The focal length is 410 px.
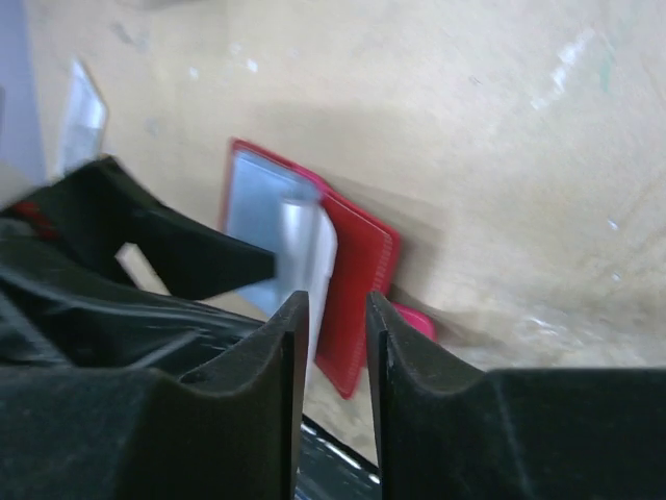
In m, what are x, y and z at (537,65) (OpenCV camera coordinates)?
(0.077, -0.074, 0.157)

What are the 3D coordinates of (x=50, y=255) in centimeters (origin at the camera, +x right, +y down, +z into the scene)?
(-11.7, 0.0, 16.3)

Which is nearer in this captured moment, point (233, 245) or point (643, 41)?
point (643, 41)

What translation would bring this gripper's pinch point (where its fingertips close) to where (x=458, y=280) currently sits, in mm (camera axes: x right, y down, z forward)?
(58, -4, 46)

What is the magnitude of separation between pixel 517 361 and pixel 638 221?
0.077m

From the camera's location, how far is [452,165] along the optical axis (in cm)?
18.7

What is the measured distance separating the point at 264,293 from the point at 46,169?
1.802 feet

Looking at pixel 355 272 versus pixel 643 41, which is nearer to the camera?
pixel 643 41

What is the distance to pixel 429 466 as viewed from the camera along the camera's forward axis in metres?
0.055

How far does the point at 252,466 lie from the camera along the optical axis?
0.202 ft

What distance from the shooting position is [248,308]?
0.315 metres

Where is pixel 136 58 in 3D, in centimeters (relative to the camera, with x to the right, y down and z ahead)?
(-18.0, -17.4, 35.9)

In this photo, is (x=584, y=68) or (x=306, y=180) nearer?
(x=584, y=68)

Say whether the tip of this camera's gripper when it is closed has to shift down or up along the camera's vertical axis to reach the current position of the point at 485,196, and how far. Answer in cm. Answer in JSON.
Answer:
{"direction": "up", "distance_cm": 4.2}

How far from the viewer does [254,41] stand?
25.7cm

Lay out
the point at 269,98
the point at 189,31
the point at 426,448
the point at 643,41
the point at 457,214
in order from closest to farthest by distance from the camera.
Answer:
the point at 426,448, the point at 643,41, the point at 457,214, the point at 269,98, the point at 189,31

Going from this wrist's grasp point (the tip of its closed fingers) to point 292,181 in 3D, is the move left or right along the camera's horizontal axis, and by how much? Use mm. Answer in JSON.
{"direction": "left", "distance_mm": 26}

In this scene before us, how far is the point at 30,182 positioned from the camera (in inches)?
23.97

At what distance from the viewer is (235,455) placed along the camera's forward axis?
0.055 meters

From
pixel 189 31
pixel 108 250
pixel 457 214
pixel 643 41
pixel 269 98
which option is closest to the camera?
pixel 643 41

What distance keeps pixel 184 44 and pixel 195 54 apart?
1.7 cm

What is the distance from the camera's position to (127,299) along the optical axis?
0.170m

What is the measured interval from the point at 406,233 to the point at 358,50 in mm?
97

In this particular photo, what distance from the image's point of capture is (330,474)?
28.1cm

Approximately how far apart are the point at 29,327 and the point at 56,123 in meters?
0.488

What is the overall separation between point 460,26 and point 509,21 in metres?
0.021

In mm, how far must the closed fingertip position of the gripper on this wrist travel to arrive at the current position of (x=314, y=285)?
89
